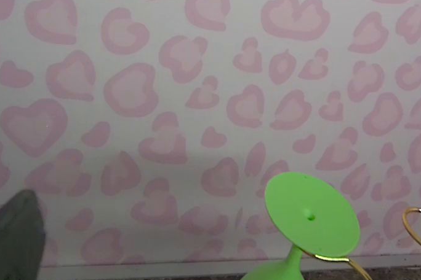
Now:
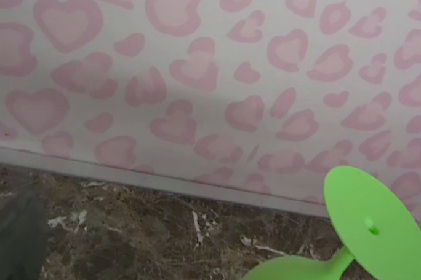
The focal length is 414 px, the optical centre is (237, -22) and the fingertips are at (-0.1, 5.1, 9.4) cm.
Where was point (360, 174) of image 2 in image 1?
[305, 177]
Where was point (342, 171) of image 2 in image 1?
[285, 178]
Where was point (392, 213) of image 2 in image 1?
[329, 201]
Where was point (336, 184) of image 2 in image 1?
[276, 188]
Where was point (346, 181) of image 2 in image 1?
[287, 184]
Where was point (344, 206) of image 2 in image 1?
[283, 203]
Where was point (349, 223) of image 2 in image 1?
[288, 215]
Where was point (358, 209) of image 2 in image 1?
[296, 203]
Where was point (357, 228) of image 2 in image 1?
[295, 218]
